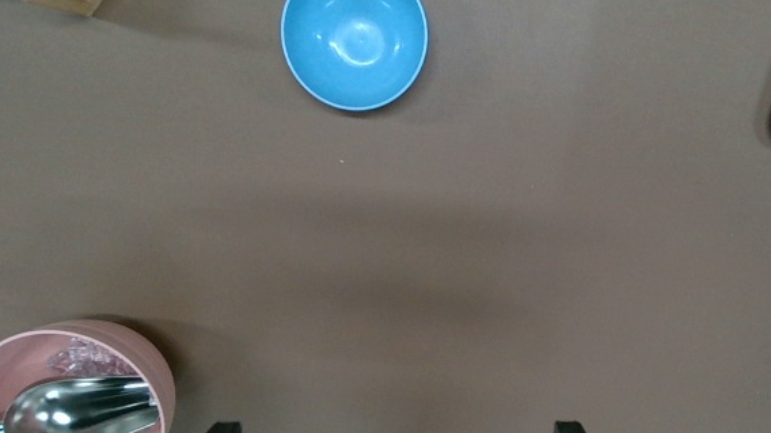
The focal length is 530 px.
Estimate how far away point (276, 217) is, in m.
0.575
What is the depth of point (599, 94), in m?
0.544
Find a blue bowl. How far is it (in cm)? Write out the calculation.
Position in the image: (354, 30)
Edges: (281, 33), (426, 33)
Size in pixels = 426 − 281 = 145 px
Real size ≈ 13.3 cm
Depth = focal length × real size ÷ size in pixels = 530 × 13.3 ÷ 145 = 48.6 cm
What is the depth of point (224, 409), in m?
0.639
